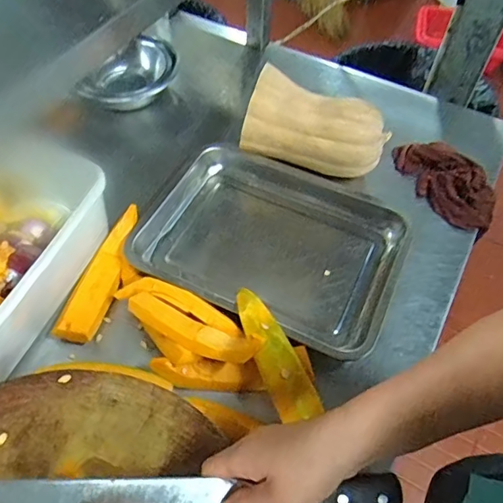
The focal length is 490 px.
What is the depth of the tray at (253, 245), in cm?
69.5
